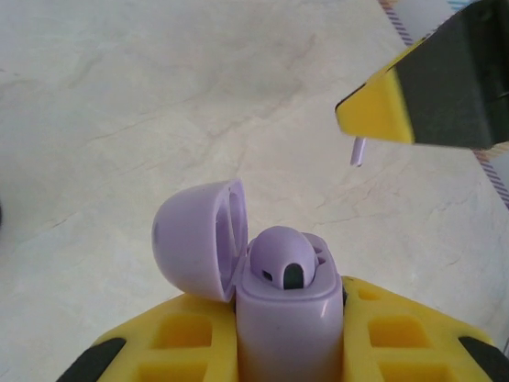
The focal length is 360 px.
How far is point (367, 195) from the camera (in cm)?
40.7
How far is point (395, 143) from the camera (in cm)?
48.5
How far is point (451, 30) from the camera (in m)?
0.153
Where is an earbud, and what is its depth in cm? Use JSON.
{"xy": [284, 260], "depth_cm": 6.2}
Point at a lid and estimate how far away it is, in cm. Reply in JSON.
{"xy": [200, 230], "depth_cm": 6.0}
